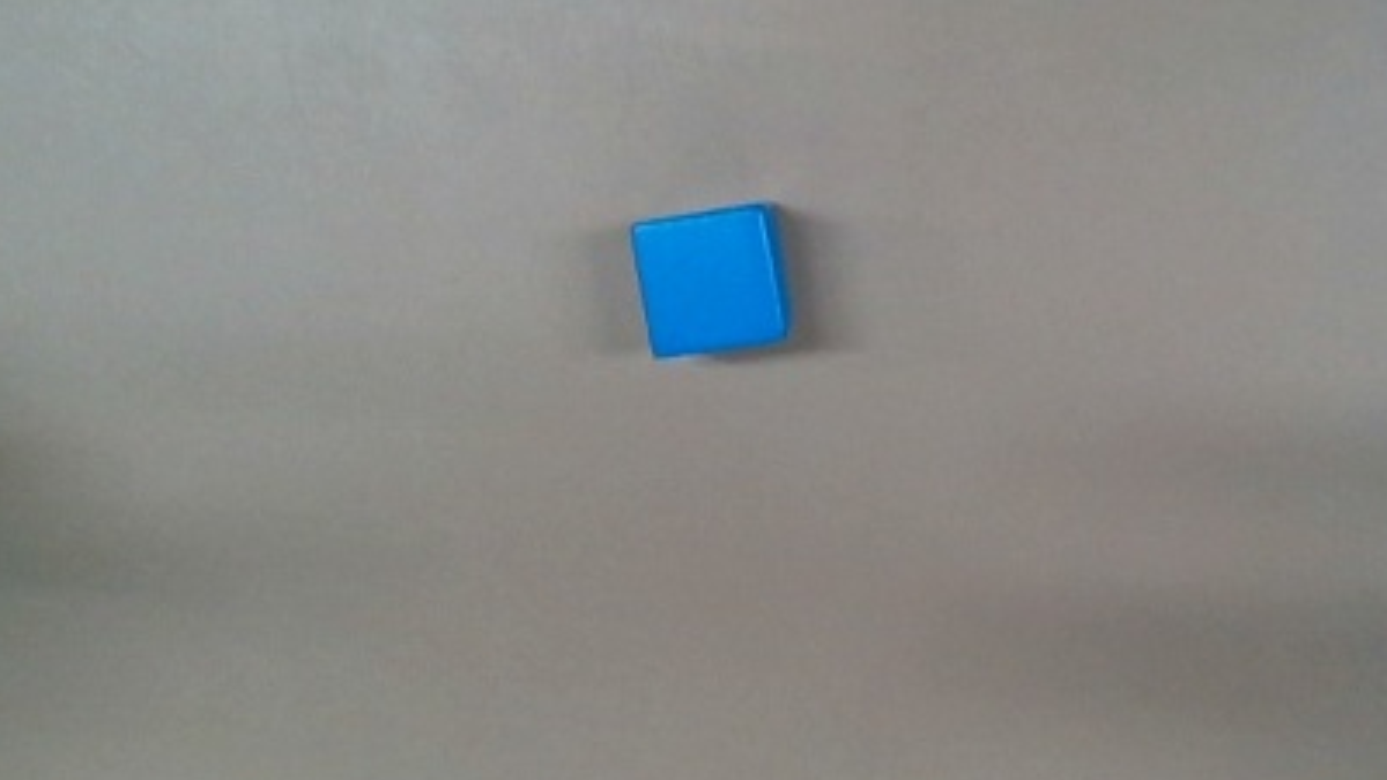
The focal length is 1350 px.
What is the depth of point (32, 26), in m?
0.518
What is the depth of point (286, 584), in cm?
55.3
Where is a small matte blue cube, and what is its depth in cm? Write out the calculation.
Position in the image: (712, 268)
Edges: (702, 211), (723, 352)
Size in the image = √((723 - 702)² + (352 - 211)²) = 143 px
Real size ≈ 5.1 cm
Distance = focal length · real size / size in the image = 1350 · 5.1 / 143 = 48.1 cm
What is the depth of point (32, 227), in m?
0.530
